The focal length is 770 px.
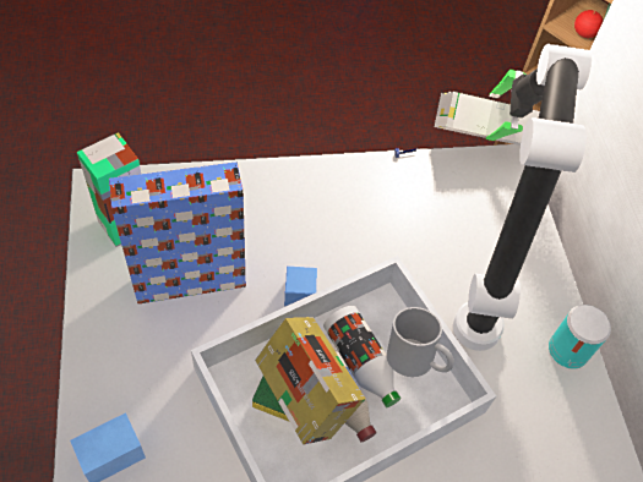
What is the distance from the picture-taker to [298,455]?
1243mm

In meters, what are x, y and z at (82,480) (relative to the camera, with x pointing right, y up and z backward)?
(-0.371, -0.372, -1.203)

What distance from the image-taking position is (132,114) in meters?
2.416

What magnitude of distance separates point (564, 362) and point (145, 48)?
1.812 meters

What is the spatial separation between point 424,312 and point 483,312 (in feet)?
0.330

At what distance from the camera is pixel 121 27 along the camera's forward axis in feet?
8.611

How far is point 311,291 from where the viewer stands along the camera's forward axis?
53.14 inches

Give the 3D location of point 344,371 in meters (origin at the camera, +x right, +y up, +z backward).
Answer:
(0.036, -0.201, -1.188)

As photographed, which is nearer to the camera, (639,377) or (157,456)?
(157,456)

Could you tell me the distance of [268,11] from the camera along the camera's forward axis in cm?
271.9

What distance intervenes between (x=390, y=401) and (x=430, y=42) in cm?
174.7

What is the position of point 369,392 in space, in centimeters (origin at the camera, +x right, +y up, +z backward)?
(8.1, -25.7, -131.0)

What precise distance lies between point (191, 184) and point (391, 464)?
545mm

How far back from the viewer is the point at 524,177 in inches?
42.92

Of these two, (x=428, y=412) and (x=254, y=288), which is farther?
(x=254, y=288)

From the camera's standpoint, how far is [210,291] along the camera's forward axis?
1.393 m

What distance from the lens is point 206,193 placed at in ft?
3.779

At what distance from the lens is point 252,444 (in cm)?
124.8

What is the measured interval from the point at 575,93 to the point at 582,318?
0.380 meters

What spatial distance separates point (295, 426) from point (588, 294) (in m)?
0.689
